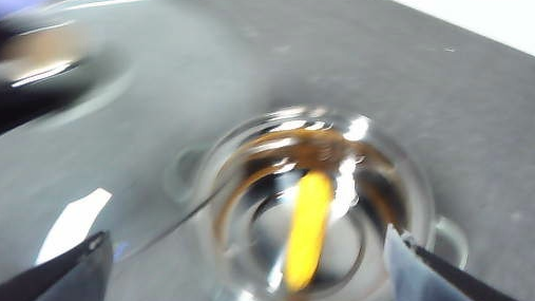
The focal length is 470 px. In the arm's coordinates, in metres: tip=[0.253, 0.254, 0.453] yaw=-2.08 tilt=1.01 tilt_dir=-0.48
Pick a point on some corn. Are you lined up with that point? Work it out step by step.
Corn: pixel (307, 230)
Spot straight below the gripper: below the picture
Gap right in the picture ~ 0.040 m
Gap up in the picture ~ 0.181 m
Picture right, in the arm's axes = (cos(yaw), sin(yaw)) = (cos(-2.08), sin(-2.08)) = (-0.487, -0.873)
Picture up, in the arm's axes = (-sin(yaw), cos(yaw)) = (0.873, -0.487)
Move = gap right * picture right + gap up * picture up = 0.040 * (-0.487, -0.873) + 0.181 * (0.873, -0.487) = (0.139, -0.123) m
New position = tip + move = (0.253, 0.254) + (0.139, -0.123) = (0.392, 0.131) m
Distance to move = sqrt(0.139**2 + (-0.123)**2) = 0.186 m
Lined up (within 0.02 m)? 0.186 >= 0.02, so no
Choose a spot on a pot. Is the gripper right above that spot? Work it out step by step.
Pot: pixel (407, 179)
Spot straight below the gripper: below the picture
Gap right in the picture ~ 0.137 m
Gap up in the picture ~ 0.212 m
Picture right, in the arm's axes = (cos(yaw), sin(yaw)) = (cos(-2.08), sin(-2.08)) = (-0.487, -0.873)
Picture up, in the arm's axes = (-sin(yaw), cos(yaw)) = (0.873, -0.487)
Move = gap right * picture right + gap up * picture up = 0.137 * (-0.487, -0.873) + 0.212 * (0.873, -0.487) = (0.118, -0.223) m
New position = tip + move = (0.253, 0.254) + (0.118, -0.223) = (0.371, 0.031) m
Distance to move = sqrt(0.118**2 + (-0.223)**2) = 0.252 m
Lined up (within 0.02 m)? 0.252 >= 0.02, so no
